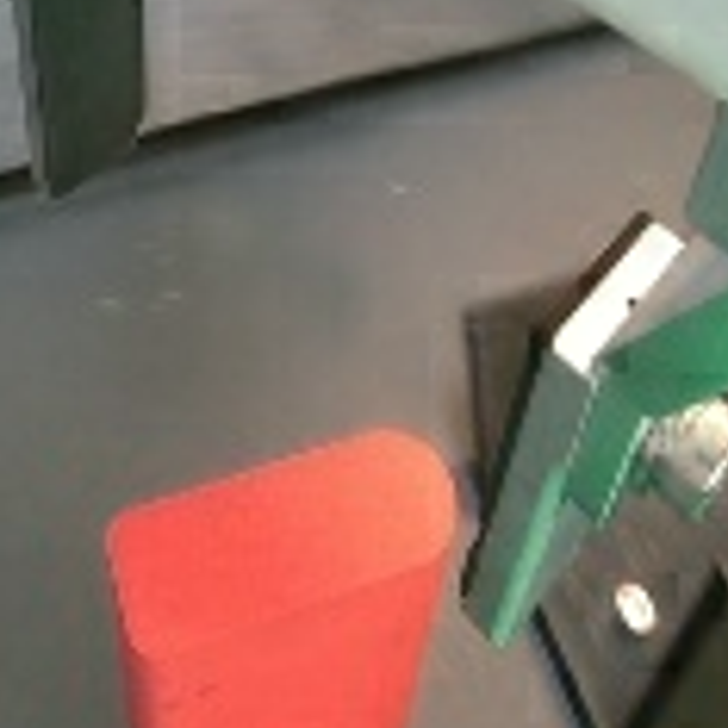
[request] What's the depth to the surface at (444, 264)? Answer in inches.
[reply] 14.2 in.
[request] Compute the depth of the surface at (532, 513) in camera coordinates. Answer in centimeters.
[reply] 12.3 cm.
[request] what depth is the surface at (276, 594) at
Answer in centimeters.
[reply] 16.5 cm.
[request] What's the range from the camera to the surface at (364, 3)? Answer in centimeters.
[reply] 39.5 cm.
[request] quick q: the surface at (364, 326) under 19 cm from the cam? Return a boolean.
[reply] False
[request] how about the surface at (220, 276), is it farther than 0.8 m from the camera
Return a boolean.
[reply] False
